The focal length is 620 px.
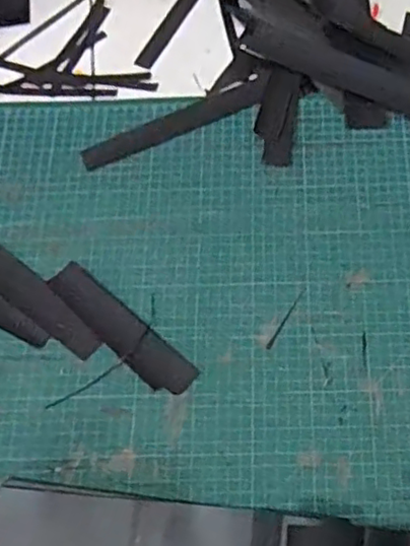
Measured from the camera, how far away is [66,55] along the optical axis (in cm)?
71.6

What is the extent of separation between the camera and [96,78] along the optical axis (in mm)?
699

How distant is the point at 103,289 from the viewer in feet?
1.926

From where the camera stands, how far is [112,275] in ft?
1.942

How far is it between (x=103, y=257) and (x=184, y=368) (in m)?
0.136

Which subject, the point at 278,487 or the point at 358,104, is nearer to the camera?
the point at 278,487

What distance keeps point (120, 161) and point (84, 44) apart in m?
0.162

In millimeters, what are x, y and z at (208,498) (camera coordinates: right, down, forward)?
(3, 182, 494)

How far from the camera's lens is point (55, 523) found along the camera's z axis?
0.500 m

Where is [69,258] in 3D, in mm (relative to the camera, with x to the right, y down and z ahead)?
(-124, -12, 607)

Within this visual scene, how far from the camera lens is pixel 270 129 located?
2.068 feet

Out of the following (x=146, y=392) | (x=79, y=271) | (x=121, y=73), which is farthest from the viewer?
(x=121, y=73)

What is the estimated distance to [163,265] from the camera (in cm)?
58.9

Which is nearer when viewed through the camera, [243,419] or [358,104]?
[243,419]

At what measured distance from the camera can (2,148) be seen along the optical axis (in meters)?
0.671

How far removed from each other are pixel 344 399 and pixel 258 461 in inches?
3.49

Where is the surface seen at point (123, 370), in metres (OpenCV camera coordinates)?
(-0.069, 0.086, 0.551)

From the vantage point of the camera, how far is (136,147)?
0.649 meters

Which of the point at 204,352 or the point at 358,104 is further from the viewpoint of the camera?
the point at 358,104

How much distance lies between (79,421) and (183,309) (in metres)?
0.130

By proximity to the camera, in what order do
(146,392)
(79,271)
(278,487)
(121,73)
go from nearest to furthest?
(278,487) < (146,392) < (79,271) < (121,73)

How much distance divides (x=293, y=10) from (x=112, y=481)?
514mm

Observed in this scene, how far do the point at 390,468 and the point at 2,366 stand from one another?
0.344 meters
